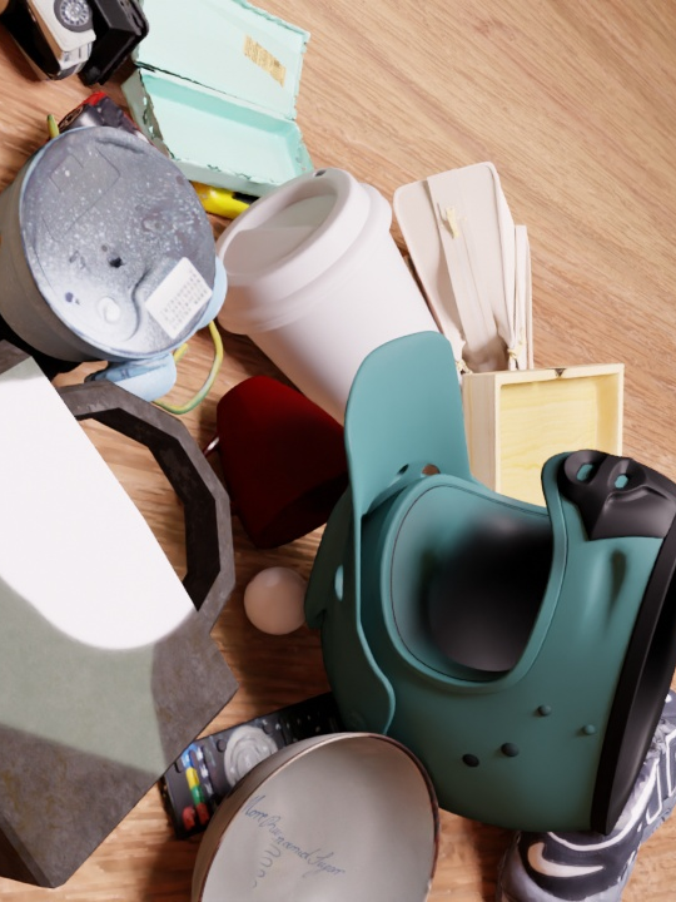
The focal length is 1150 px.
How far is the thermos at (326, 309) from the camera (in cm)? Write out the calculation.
Edges: (287, 181), (434, 331)
True size across the view ≈ 14.3 cm
Size in pixels = √((434 − 287)² + (331 − 181)²) = 210 px
Depth = focal length × true size ÷ size in pixels = 1150 × 14.3 ÷ 210 = 78.3 cm
